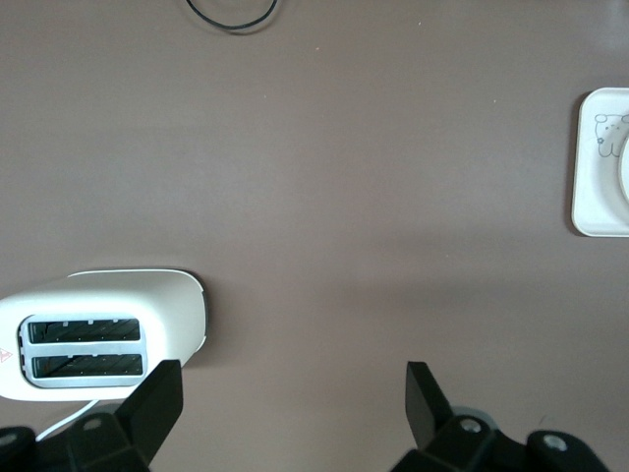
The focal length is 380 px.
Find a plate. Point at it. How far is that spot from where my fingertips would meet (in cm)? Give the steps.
Where the fingertips would meet: at (293, 384), depth ≈ 16.4 cm
Plate: at (600, 201), depth ≈ 58.0 cm
Forward = object depth − fingertip depth = 58.0 − 16.4 = 41.6 cm
Right of the fingertips ≈ 44.4 cm
Down from the fingertips ≈ -12.2 cm
Distance = √(forward² + right² + down²) = √(41.6² + 44.4² + (-12.2)²) = 62.1 cm
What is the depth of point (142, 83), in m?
0.565
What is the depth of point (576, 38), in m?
0.565
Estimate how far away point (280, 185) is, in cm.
58.1
